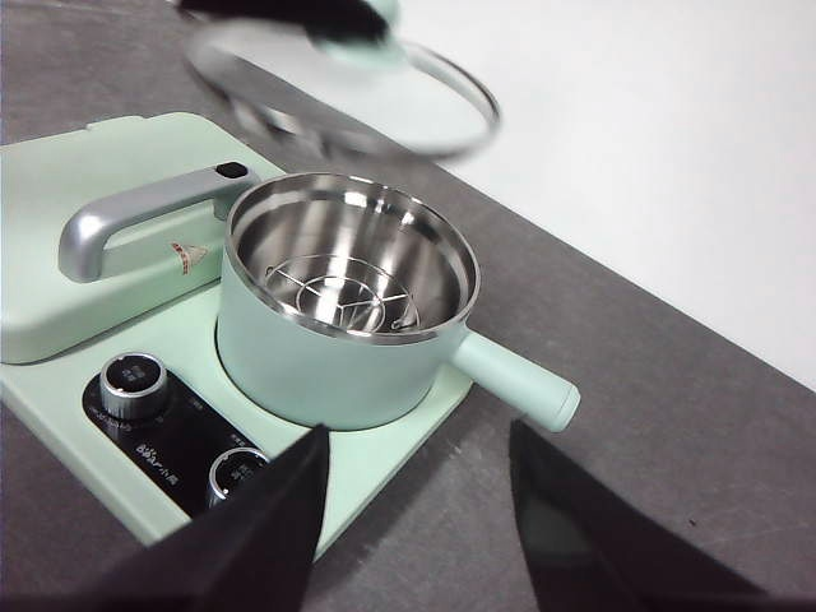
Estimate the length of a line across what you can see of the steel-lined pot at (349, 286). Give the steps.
True span ≈ 15.6 cm
Edge pixels: (398, 416), (399, 192)
Span in pixels = √((399 - 398)² + (416 - 192)²) = 224 px
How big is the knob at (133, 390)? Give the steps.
True span ≈ 3.6 cm
Edge pixels: (133, 353), (133, 418)
Span in pixels = 418 - 353 = 65 px
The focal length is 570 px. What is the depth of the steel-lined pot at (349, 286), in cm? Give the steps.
Distance = focal length × true span / span in pixels = 570 × 15.6 / 224 = 39.7 cm
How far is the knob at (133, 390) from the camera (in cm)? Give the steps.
Distance = focal length × true span / span in pixels = 570 × 3.6 / 65 = 31.6 cm
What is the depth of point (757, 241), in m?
0.612
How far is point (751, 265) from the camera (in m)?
0.625
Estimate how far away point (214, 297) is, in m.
0.398
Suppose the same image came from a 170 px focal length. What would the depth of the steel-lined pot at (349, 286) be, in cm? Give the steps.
Distance = focal length × true span / span in pixels = 170 × 15.6 / 224 = 11.8 cm
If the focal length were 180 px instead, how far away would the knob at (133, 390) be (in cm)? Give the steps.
Distance = focal length × true span / span in pixels = 180 × 3.6 / 65 = 10.0 cm
